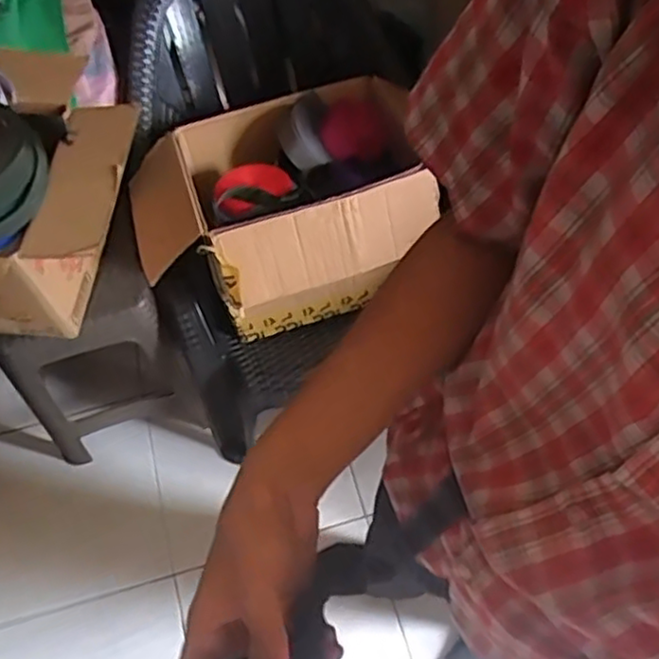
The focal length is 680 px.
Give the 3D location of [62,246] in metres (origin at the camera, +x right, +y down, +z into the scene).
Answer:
(-0.338, -0.105, 0.863)

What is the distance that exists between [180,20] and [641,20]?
1117 millimetres

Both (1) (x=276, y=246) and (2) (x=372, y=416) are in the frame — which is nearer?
(2) (x=372, y=416)

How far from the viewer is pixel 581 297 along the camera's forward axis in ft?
0.94

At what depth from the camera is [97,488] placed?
4.734ft

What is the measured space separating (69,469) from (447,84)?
130.8 cm

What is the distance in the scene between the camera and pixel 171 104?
1.23 meters

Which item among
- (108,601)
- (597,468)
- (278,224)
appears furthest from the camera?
(108,601)

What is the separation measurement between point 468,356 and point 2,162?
0.66m

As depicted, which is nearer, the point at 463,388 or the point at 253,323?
the point at 463,388

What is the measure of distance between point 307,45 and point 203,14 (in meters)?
0.23

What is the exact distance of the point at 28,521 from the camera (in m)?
1.39

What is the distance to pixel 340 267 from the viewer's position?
108.7 cm

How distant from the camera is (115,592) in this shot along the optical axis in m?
1.34

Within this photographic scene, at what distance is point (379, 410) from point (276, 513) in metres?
0.09

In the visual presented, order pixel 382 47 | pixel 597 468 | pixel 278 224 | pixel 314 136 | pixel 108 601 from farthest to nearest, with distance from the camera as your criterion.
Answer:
pixel 382 47 > pixel 108 601 > pixel 314 136 > pixel 278 224 > pixel 597 468

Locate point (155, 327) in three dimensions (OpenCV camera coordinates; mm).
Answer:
(-295, -4, 1160)

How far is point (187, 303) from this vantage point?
1.15m

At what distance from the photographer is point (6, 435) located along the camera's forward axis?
57.08 inches

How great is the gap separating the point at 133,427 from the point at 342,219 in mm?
688

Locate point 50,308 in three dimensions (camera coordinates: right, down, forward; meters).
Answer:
(-0.414, -0.032, 1.013)

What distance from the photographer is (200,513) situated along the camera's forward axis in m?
1.42

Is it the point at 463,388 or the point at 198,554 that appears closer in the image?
the point at 463,388
